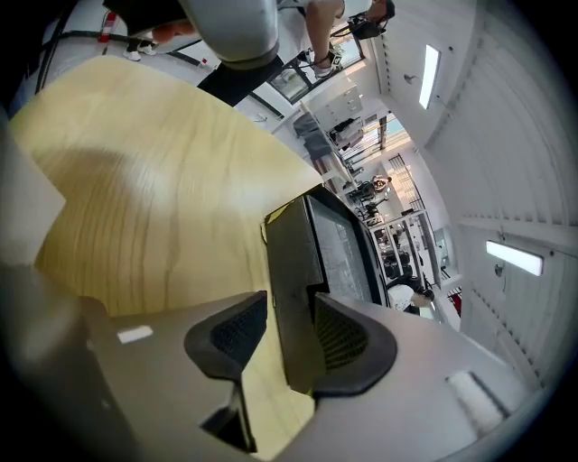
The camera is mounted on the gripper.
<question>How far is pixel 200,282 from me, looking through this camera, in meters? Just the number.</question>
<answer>0.400</answer>
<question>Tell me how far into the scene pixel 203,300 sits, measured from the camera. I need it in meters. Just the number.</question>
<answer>0.384</answer>
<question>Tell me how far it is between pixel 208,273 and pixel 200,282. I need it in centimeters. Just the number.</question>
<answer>4.4</answer>
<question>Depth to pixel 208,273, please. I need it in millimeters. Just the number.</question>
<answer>433</answer>
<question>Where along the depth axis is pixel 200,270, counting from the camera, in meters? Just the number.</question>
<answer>0.417</answer>
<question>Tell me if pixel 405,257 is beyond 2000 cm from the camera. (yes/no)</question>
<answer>No.</answer>
